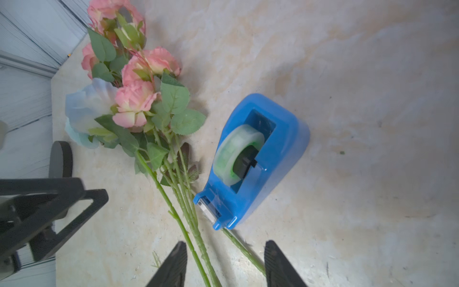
<question>By how much should the gripper move forward to bring its tips level with the tape located at (236, 151)? Reply in plain English.</question>
<answer>Along the tool axis, the tape located at (236, 151) sits beyond the tool tip by 41 millimeters.</answer>
<question>how about the tape located at (236, 151), up or down from the tool axis in the gripper cam? Reply in plain English.</question>
<answer>To point right at the tape located at (236, 151), the image-frame shift for the gripper is up.</answer>
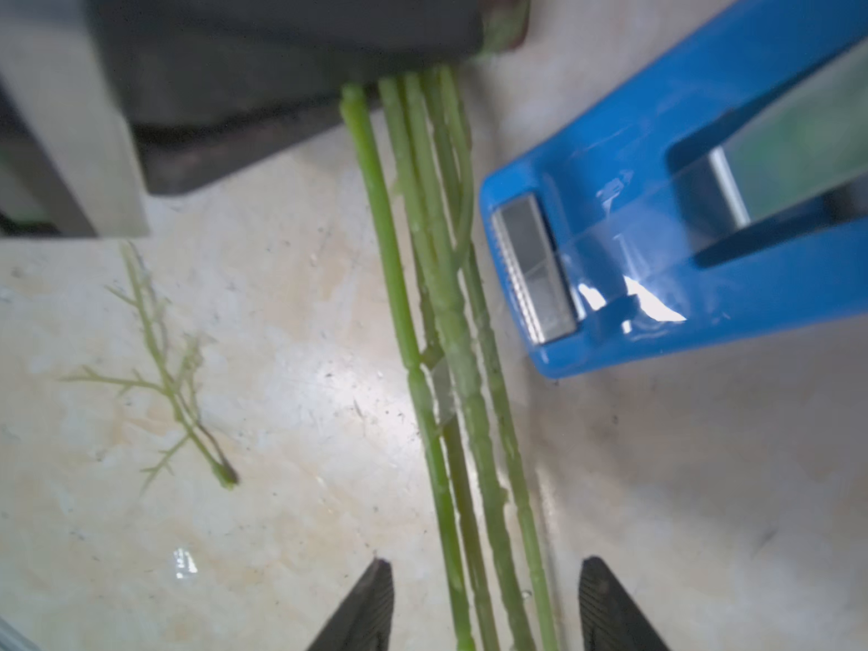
<question>how about the tape dispenser located at (769, 301), up or down from the tool axis in the gripper cam? Reply in plain English.</question>
<answer>To point right at the tape dispenser located at (769, 301), the image-frame shift for the gripper is up.</answer>
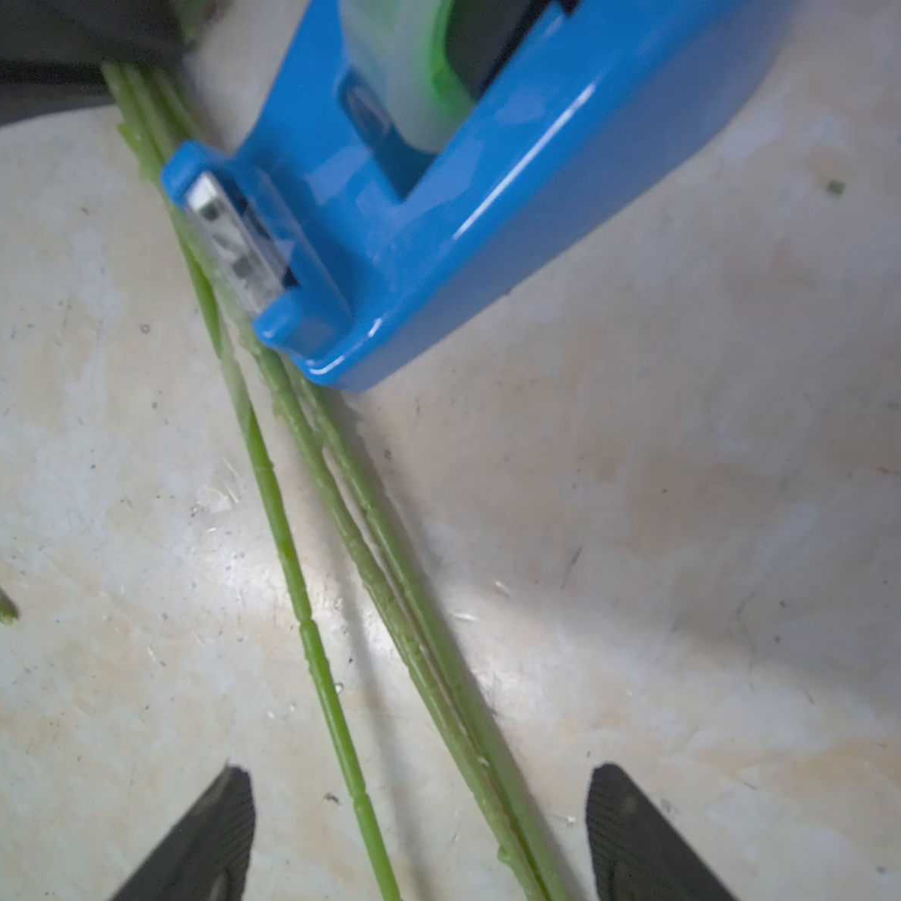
<question>how about the pale roll located at (395, 71), up or down from the tool axis in the gripper cam? Reply in plain English.</question>
<answer>To point right at the pale roll located at (395, 71), the image-frame shift for the gripper is up.</answer>
